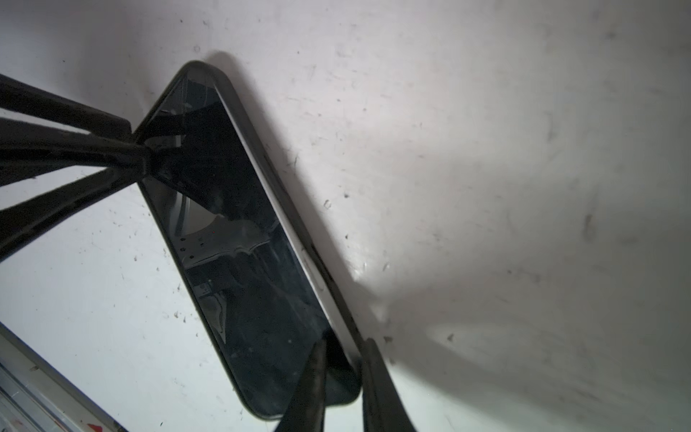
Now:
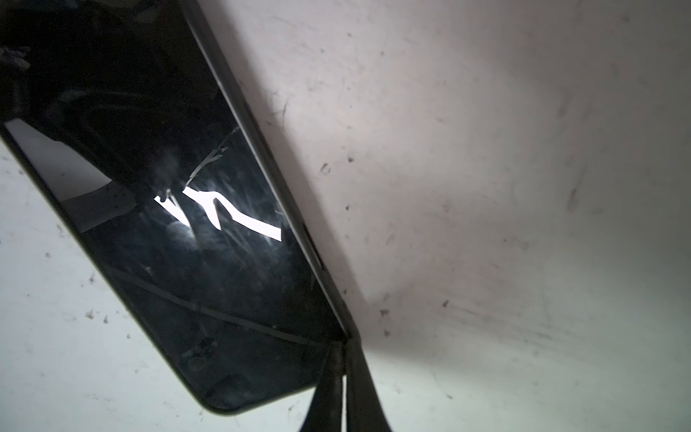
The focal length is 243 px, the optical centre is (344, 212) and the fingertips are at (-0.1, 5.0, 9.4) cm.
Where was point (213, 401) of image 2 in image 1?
[252, 404]
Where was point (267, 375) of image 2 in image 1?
[287, 389]
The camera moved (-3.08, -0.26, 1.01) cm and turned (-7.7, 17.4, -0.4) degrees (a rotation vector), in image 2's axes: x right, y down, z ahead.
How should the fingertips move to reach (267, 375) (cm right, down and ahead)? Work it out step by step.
Match in image 1: (287, 389)
Lens distortion: small
Without the rotation = (287, 389) rotated by (7.7, -17.4, 0.4) degrees = (209, 360)
Parallax in x = 209 − 267 = -58 px
Pixels from centre = 209 − 344 = -135 px
Depth = (focal length × move right − pixels from centre × move ahead) / parallax = (243 × (-3.08) − (-135) × 1.01) / (-58) = (-748.44 − (-136.35)) / (-58) = -612.09 / (-58) = 10.6 cm
Right of the camera ≈ -3.4 cm
Down from the camera ≈ 6.7 cm
From the fingertips = (right, down, depth) − fingertips = (-3.4, 6.7, 10.6) − (-0.1, 5.0, 9.4) = (-3.3, 1.7, 1.2) cm
Would closing now pinch that exact spot? no
